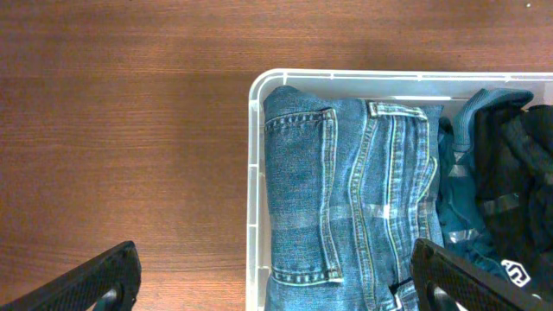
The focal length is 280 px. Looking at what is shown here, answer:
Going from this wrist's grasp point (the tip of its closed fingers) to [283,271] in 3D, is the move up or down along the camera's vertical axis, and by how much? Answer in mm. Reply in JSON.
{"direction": "down", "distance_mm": 58}

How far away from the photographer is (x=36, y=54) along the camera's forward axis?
15.86 inches

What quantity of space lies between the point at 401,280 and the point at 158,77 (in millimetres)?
395

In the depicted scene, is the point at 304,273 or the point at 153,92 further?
the point at 153,92

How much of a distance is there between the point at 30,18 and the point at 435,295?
0.582 metres

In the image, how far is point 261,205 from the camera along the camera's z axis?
0.246 m

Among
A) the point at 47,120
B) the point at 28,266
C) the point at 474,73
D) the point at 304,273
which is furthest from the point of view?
the point at 47,120

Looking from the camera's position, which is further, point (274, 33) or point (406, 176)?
point (274, 33)

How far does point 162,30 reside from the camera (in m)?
0.411

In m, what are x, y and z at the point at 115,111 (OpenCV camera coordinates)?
(-0.230, -0.064, 0.392)

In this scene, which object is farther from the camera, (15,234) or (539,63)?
(539,63)

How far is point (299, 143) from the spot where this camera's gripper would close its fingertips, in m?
0.148

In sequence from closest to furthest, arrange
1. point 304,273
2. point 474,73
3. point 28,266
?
1. point 304,273
2. point 474,73
3. point 28,266

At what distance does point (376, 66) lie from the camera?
0.407 meters

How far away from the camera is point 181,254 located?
1.199 ft

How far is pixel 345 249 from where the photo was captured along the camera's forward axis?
0.248 metres

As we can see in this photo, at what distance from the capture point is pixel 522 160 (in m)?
0.260

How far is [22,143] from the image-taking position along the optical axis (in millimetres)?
384

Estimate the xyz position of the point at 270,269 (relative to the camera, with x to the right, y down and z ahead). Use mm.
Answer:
(-7, 99, 246)

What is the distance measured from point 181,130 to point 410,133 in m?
0.289

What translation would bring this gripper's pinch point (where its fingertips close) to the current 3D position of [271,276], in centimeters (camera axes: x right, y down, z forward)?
(-0.5, 6.5, 13.4)

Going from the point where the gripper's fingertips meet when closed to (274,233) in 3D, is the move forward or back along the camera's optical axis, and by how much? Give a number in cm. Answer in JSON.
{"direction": "forward", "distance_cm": 13.4}

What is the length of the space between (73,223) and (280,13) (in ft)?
1.352

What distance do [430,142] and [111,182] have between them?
1.290 feet

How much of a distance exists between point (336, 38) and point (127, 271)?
40.9cm

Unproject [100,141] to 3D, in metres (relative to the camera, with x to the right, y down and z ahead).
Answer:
(-0.246, -0.021, 0.386)

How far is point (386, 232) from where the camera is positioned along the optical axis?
0.904 feet
